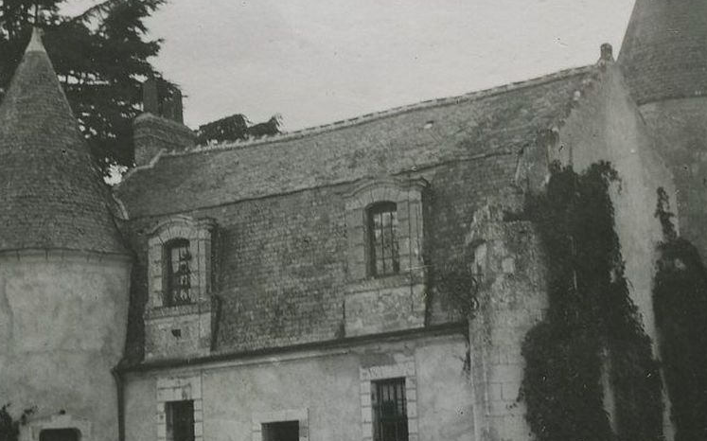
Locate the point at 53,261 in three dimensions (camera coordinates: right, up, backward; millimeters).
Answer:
(-5912, -814, -23801)

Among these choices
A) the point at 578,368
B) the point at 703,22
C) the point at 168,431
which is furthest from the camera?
the point at 703,22

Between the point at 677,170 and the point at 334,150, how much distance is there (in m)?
7.86

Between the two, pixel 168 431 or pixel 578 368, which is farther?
pixel 168 431

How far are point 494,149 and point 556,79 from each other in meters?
2.66

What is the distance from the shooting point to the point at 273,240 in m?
23.7

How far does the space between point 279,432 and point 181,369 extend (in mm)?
2392

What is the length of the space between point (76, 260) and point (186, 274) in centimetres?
221

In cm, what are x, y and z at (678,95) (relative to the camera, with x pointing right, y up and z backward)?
(730, 282, -2706)

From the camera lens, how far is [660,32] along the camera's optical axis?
27946 millimetres

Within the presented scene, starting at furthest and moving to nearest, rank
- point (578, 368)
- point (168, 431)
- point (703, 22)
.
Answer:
point (703, 22) > point (168, 431) > point (578, 368)

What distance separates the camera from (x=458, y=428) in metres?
20.3

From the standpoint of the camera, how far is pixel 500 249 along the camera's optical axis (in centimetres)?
2013

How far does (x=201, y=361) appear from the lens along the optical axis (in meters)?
23.3

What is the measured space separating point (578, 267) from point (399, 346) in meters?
3.46

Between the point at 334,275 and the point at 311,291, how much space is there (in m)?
0.53

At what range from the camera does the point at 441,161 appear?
22496mm

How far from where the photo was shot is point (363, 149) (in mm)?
24484

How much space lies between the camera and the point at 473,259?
20491mm

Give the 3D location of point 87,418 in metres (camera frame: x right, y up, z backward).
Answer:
(-5.21, -3.88, -23.53)

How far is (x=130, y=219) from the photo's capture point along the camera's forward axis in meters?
26.0

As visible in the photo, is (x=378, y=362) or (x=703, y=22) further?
(x=703, y=22)

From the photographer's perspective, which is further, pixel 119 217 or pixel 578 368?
pixel 119 217
